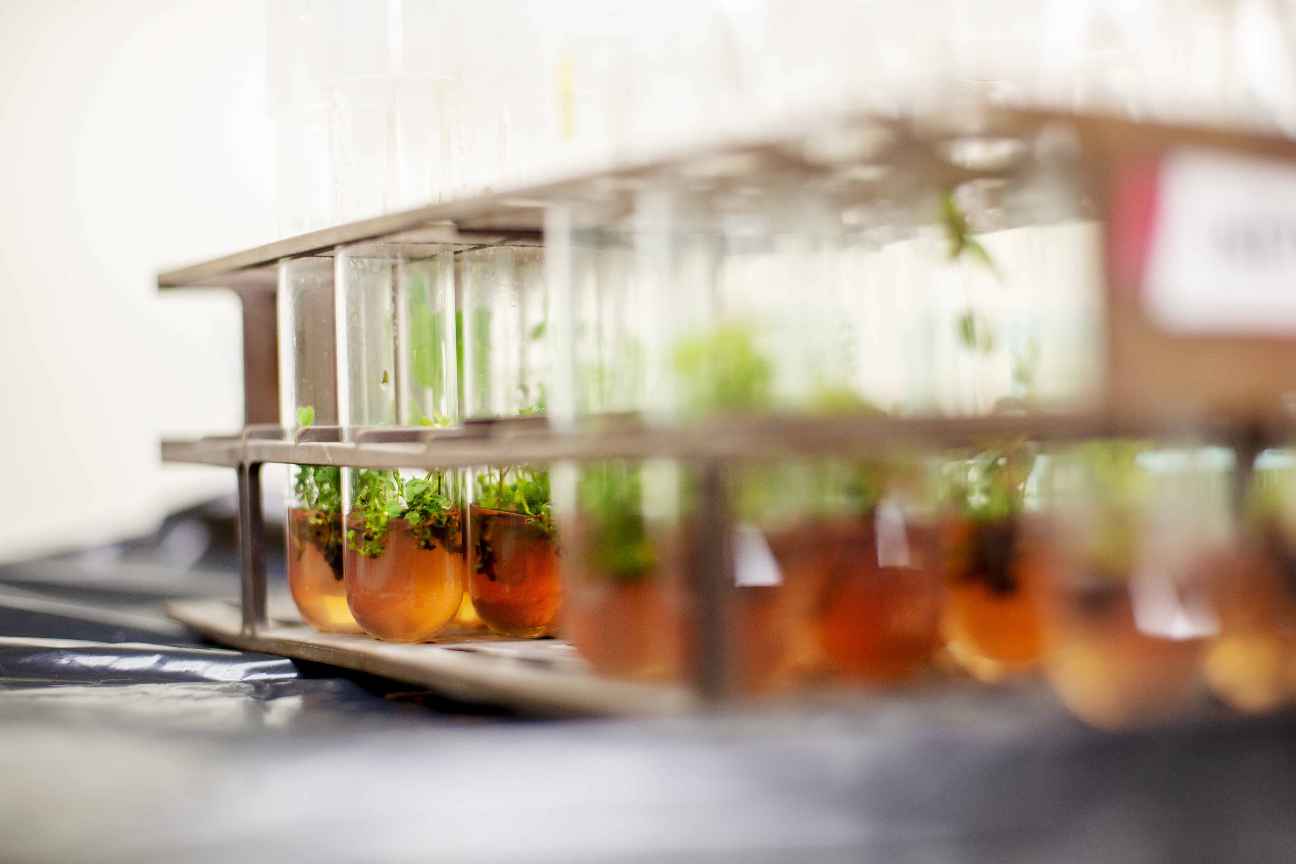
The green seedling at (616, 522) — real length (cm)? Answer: 2.5 cm
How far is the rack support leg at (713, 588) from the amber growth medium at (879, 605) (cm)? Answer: 4.7 cm
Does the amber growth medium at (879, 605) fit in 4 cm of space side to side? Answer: yes
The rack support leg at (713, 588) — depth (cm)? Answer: 37.5 cm
